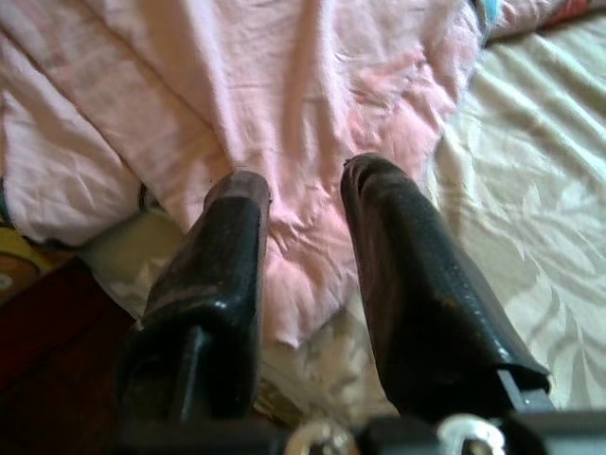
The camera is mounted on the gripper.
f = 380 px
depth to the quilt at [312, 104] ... 25 centimetres
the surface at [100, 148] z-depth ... 24 centimetres
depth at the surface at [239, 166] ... 23 centimetres
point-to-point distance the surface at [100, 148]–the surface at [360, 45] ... 19 centimetres
